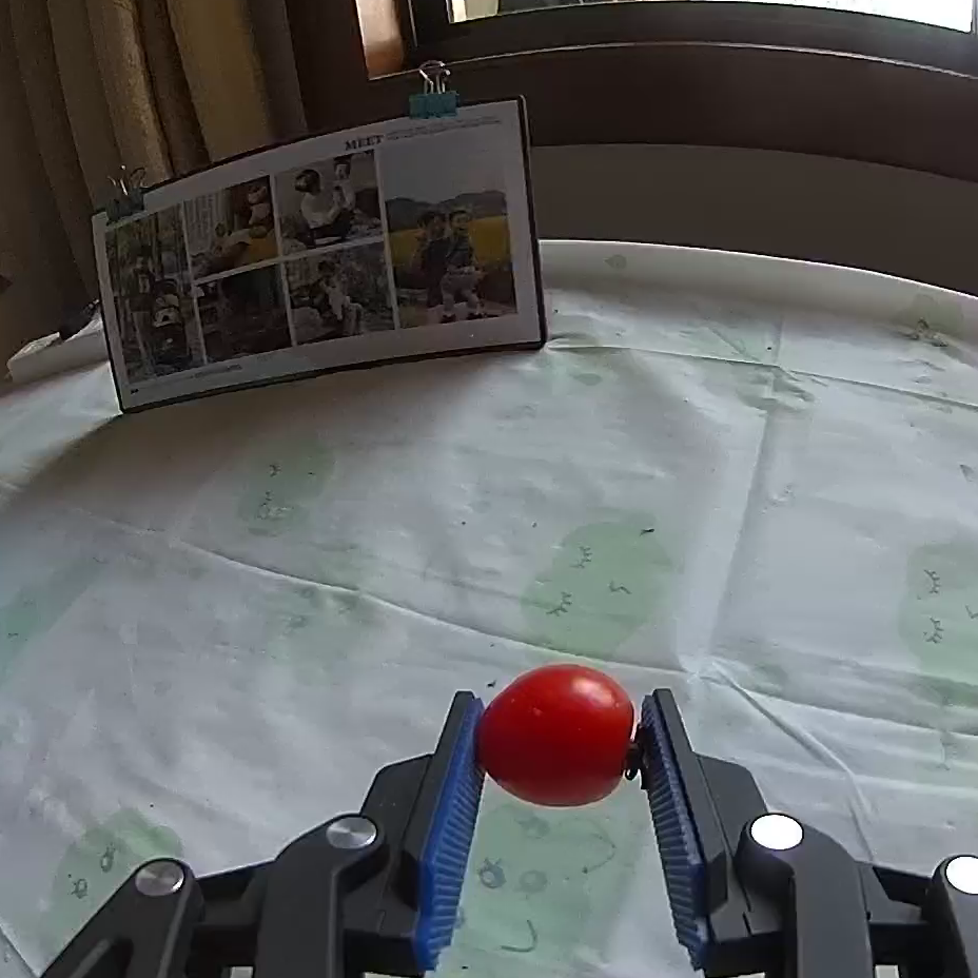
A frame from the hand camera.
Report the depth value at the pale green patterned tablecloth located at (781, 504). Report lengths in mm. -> Approximately 234 millimeters.
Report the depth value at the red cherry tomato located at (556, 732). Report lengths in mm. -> Approximately 107 millimeters.
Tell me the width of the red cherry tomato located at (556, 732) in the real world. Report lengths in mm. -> Looks like 27 millimeters.
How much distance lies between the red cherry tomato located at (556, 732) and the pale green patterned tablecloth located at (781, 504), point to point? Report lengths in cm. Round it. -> roughly 16 centimeters
